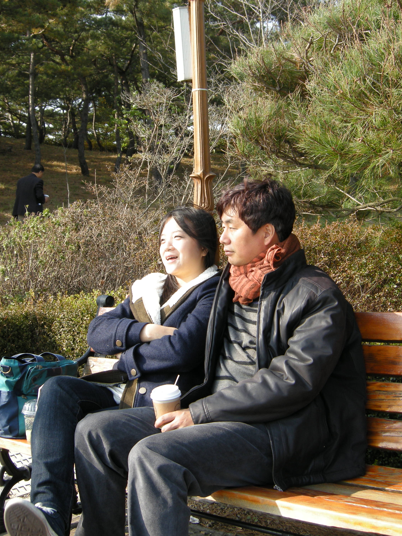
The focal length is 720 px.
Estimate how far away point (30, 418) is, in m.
2.602
